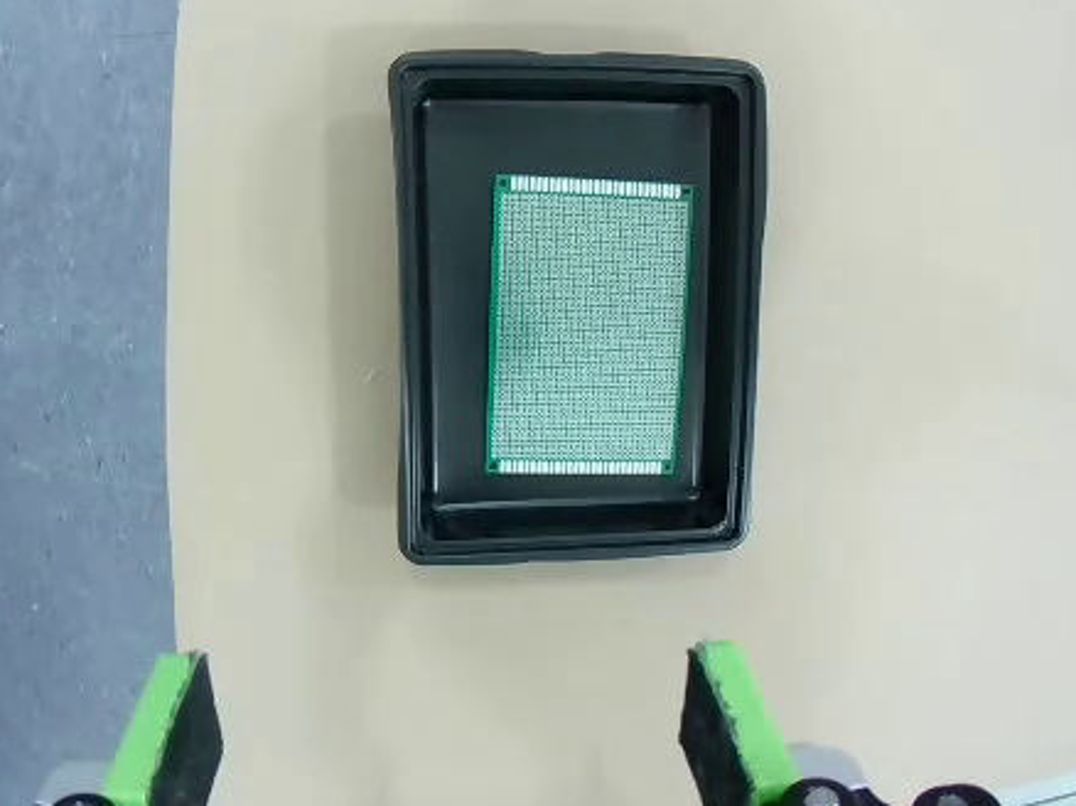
Query: width check, the black tray vs 3 inches: is it wider
Result: Yes.
Query: For my lab report, what is the width of the green board located at x=588, y=249 (inches)? Round it.
Result: 3
